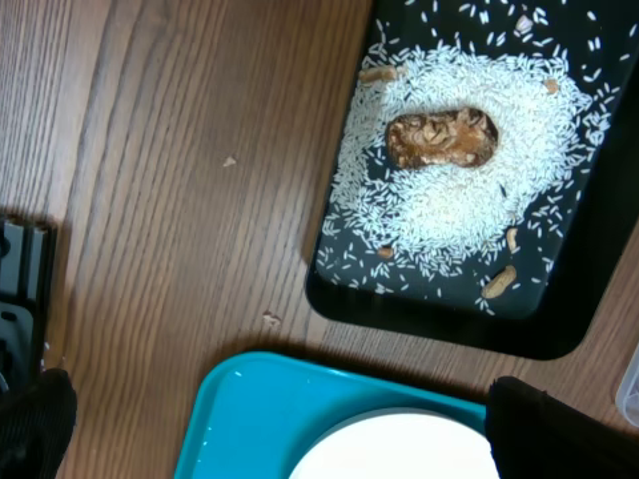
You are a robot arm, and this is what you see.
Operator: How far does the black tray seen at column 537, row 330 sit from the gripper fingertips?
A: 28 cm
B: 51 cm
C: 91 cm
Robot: A: 28 cm
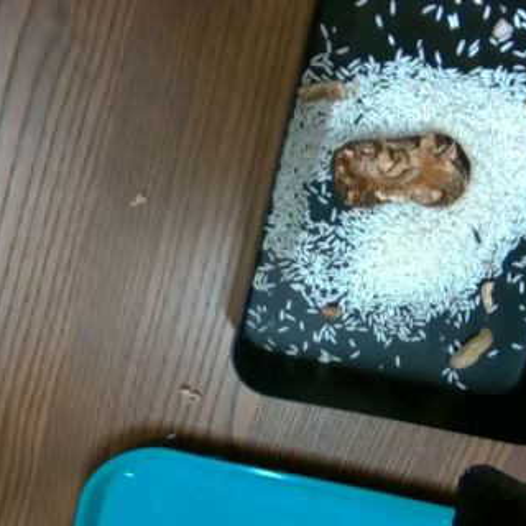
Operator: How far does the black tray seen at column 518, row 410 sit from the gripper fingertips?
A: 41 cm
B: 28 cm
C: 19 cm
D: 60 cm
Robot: B: 28 cm
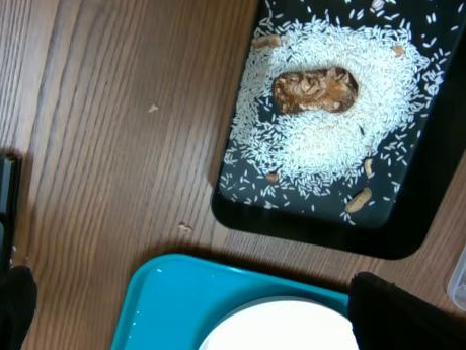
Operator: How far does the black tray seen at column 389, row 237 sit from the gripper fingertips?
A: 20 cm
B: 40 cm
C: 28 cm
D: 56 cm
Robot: C: 28 cm
